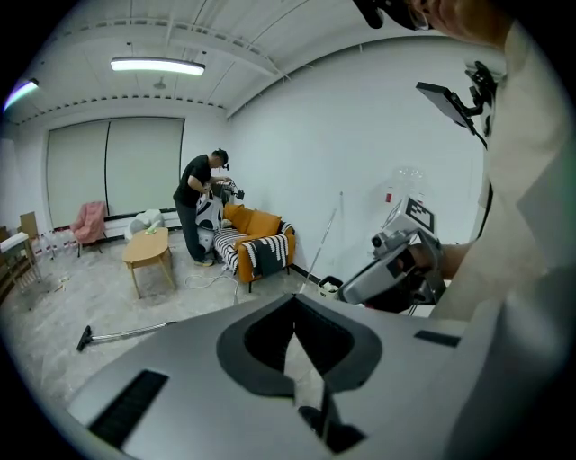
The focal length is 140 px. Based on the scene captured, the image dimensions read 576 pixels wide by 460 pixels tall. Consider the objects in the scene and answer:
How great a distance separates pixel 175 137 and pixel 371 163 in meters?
3.692

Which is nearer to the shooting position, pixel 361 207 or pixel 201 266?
pixel 361 207

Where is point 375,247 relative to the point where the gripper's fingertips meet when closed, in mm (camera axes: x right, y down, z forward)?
(138, -22, 100)

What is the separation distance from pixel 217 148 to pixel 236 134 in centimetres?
63.3

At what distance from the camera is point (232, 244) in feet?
4.777

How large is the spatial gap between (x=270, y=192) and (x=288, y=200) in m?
0.390

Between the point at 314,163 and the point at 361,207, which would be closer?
the point at 361,207

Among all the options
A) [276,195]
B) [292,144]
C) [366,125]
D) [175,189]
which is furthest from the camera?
[175,189]

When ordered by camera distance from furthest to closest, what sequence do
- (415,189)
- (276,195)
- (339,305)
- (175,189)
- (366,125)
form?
1. (175,189)
2. (276,195)
3. (366,125)
4. (415,189)
5. (339,305)

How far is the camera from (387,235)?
195 mm

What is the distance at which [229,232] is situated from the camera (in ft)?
6.076

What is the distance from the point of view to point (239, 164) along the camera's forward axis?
2.491 m

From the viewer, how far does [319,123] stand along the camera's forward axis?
3.964 ft

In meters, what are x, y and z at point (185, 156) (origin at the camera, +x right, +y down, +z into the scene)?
(-2.304, -1.599, 2.363)

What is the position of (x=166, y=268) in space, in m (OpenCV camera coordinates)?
(-1.263, 0.400, 1.074)

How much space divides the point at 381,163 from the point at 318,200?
2.267 feet

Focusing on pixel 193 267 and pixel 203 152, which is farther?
pixel 203 152

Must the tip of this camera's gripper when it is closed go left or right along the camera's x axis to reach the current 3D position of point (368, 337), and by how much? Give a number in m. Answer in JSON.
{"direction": "right", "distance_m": 0.031}

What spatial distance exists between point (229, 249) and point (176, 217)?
7.669 feet

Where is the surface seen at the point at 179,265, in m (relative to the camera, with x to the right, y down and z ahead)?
(-1.515, 0.501, 1.531)

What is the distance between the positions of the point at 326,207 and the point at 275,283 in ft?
3.376

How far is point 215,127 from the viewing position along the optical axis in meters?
2.522

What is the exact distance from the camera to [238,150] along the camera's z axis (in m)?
2.466

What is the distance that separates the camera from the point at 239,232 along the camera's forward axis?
1899 mm

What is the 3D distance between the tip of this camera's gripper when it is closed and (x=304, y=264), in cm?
162.1

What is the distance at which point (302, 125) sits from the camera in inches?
53.26

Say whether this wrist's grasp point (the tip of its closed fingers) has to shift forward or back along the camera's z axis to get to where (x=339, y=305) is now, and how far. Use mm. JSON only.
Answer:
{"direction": "back", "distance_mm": 23}
